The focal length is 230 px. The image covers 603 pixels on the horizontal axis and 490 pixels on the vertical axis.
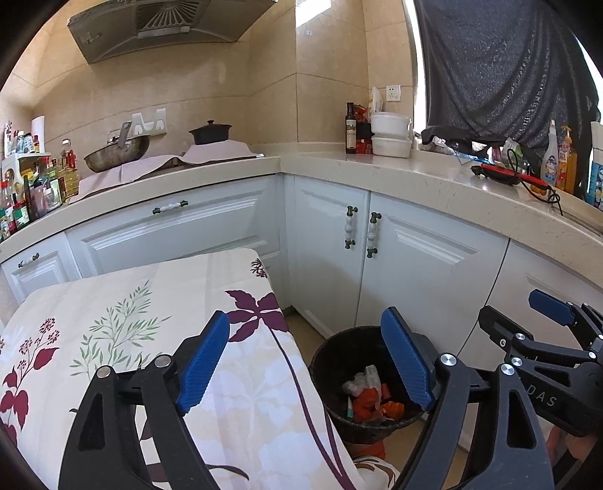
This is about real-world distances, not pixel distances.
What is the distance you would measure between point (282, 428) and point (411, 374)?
162mm

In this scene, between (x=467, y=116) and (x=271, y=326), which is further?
(x=467, y=116)

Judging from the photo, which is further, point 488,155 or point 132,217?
point 488,155

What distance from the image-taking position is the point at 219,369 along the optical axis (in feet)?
0.762

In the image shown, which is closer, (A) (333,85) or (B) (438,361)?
(B) (438,361)

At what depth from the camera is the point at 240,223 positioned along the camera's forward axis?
2.630 feet

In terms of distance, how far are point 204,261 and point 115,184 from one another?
49.4 centimetres

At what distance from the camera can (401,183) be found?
0.421 meters

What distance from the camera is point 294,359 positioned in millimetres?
250

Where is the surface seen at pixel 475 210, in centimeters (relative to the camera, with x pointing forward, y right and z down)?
(30.6, 28.7, -7.2)

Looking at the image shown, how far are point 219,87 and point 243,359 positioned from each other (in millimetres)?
1336

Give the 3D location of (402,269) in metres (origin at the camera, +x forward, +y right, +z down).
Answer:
(0.518, 0.233, 0.040)

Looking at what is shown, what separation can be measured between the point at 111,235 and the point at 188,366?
2.397 feet

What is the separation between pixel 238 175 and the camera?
712 millimetres

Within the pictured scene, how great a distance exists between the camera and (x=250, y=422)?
176mm

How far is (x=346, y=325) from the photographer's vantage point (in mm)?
775

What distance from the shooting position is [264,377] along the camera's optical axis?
0.746 feet

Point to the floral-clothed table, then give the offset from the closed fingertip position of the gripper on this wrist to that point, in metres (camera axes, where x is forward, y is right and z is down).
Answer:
(124, 313), offset (0.172, -0.313, 0.070)
